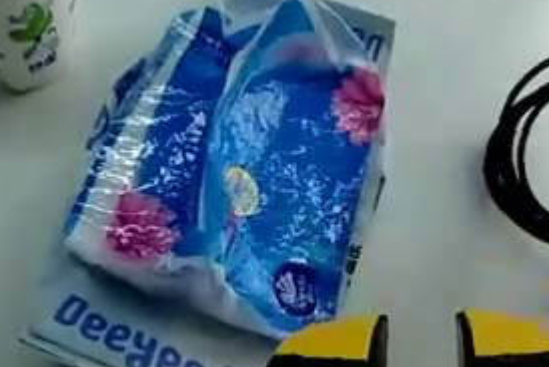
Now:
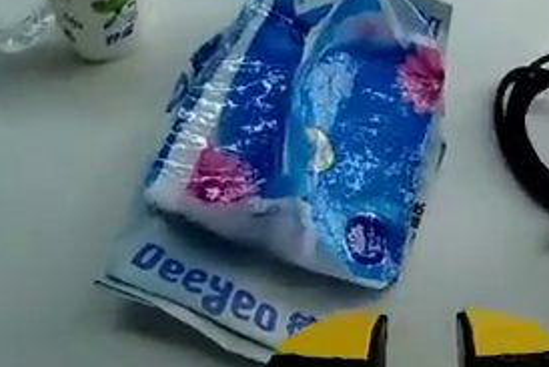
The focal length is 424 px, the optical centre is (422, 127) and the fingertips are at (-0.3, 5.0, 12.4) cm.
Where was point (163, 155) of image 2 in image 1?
[82, 199]
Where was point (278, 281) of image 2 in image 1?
[206, 334]
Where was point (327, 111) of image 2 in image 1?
[252, 146]
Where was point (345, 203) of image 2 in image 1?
[274, 248]
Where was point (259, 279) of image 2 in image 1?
[186, 333]
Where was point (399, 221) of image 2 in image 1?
[332, 266]
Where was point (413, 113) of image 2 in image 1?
[350, 144]
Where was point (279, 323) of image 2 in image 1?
out of view
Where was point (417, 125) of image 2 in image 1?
[354, 157]
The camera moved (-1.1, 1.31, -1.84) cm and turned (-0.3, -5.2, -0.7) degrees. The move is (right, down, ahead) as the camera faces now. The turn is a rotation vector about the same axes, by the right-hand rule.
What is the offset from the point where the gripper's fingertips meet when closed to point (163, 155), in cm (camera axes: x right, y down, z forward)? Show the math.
In image 1: (82, 199)
Lens distortion: too large to triangulate
Depth ≈ 14.6 cm
Right of the camera ≈ -10.4 cm
Down from the camera ≈ 1.1 cm
Offset = (right, down, depth) − fingertips = (-10.4, 1.1, 14.6) − (-0.3, 5.0, 12.4) = (-10.1, -3.9, 2.2) cm
If I closed now, would that point be between the fingertips? no
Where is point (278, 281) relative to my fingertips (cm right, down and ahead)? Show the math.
In image 1: (206, 334)
Lens distortion: too large to triangulate
Depth ≈ 14.8 cm
Right of the camera ≈ -5.5 cm
Down from the camera ≈ 5.9 cm
Offset = (right, down, depth) − fingertips = (-5.5, 5.9, 14.8) − (-0.3, 5.0, 12.4) = (-5.2, 0.9, 2.4) cm
If I closed now, would that point be between the fingertips? no
